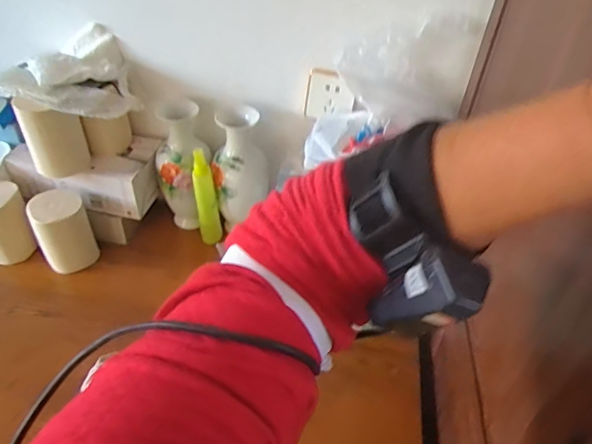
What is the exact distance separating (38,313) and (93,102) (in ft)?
1.228

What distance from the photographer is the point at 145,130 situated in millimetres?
866

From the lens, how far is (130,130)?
2.743 ft

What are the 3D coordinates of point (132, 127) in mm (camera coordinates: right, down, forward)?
(-296, -171, 859)

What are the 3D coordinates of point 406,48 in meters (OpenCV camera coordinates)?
(0.166, -0.259, 0.708)

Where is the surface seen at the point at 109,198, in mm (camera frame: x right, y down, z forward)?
(-328, -41, 834)

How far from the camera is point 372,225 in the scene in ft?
0.855

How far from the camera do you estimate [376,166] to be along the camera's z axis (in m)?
0.270

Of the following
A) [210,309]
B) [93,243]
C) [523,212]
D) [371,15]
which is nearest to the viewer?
[523,212]

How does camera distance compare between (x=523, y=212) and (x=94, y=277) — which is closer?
(x=523, y=212)

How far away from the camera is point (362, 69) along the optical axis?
29.38 inches

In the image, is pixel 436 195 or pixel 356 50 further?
pixel 356 50

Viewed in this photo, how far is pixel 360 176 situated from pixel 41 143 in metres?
0.678

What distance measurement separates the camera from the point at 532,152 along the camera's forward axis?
0.215 m

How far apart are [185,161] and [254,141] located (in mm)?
129

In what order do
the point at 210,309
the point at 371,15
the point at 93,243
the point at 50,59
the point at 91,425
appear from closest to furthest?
the point at 91,425 < the point at 210,309 < the point at 371,15 < the point at 50,59 < the point at 93,243

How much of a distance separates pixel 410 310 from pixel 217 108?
0.636 metres

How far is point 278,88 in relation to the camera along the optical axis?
86.7 cm

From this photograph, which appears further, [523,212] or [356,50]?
[356,50]

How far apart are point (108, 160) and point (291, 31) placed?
396 mm

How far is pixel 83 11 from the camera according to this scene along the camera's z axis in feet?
3.479

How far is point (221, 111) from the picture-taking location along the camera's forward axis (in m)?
0.795

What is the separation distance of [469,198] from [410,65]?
53.2 cm
